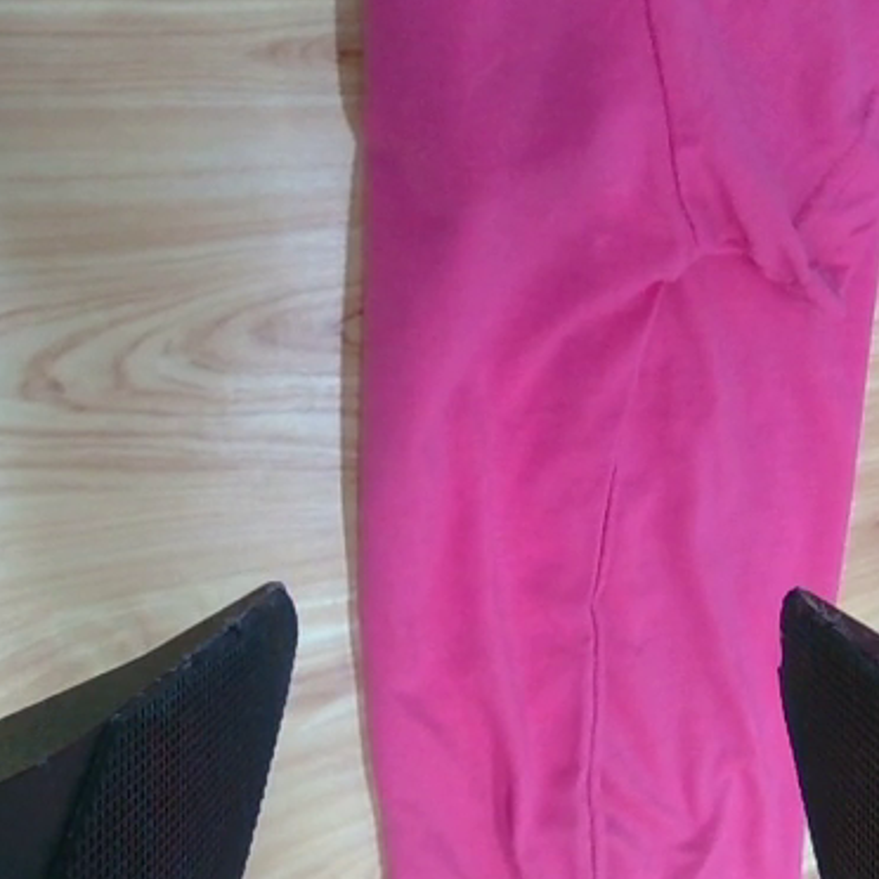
How much does the wrist need to advance for the fingertips to be even with the pink cloth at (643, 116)? Reply in plain English. The pink cloth is 6.6 inches ahead.
Q: lateral offset of the pink cloth from the end effector's fingertips. Reply in plain English. 1.2 inches to the right, approximately.
